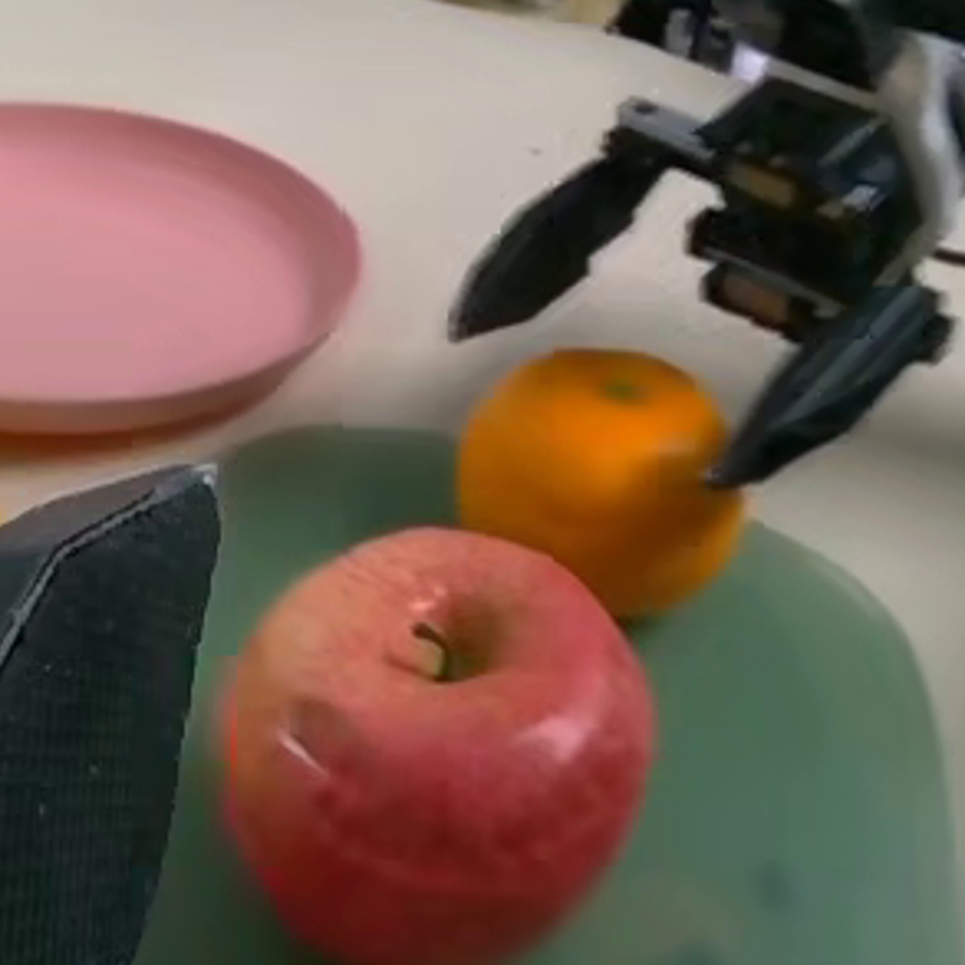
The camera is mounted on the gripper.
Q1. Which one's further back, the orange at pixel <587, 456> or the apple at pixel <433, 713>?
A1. The orange.

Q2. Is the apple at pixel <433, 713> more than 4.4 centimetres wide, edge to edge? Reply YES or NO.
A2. YES.

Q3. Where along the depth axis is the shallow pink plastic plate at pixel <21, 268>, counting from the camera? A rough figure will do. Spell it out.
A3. Forty-two centimetres.

